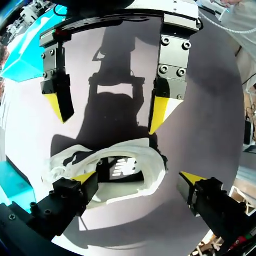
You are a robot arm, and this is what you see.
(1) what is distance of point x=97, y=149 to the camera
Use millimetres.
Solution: Maybe 239 mm.
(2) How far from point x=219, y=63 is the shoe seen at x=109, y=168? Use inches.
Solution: Just about 15.8 in.
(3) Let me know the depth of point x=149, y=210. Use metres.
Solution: The depth is 0.212 m.
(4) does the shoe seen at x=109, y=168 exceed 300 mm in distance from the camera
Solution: no
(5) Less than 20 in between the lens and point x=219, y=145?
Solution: yes
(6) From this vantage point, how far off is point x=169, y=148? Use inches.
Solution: The camera is 8.6 in from point x=169, y=148.
